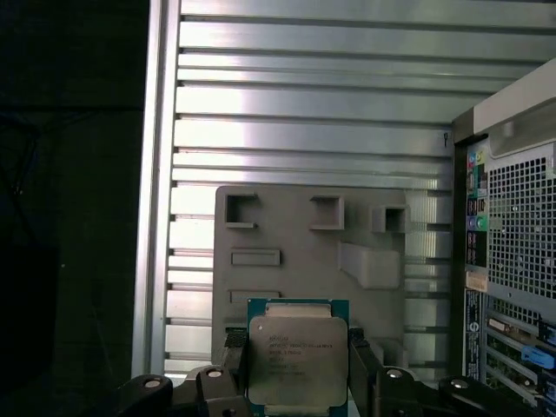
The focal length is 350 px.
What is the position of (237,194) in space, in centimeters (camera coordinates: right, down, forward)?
(-4.1, -1.9, 36.4)

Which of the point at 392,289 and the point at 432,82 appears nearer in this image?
the point at 392,289

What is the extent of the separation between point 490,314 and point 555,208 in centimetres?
15.2

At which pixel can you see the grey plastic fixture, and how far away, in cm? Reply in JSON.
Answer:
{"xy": [304, 252], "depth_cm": 39.5}

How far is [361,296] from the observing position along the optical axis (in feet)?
1.289

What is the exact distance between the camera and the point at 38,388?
121.6cm

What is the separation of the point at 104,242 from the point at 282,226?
1057 mm

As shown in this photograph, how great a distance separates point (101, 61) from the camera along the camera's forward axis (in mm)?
1246

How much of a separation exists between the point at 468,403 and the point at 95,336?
138.6 cm

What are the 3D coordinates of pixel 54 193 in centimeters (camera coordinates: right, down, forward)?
(-81.0, -6.9, 124.7)

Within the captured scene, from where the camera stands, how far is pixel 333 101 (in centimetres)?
40.8

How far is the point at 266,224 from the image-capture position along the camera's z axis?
39.6 centimetres

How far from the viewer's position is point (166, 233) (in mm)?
402

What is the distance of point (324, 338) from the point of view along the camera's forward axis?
14.8 cm

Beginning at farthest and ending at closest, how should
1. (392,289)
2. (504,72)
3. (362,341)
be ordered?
(504,72)
(392,289)
(362,341)

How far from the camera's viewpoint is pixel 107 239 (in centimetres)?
124.1

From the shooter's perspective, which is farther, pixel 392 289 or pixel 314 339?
pixel 392 289

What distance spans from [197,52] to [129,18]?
108.1 cm

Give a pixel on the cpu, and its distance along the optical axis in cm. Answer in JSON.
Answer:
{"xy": [297, 348], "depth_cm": 14.8}
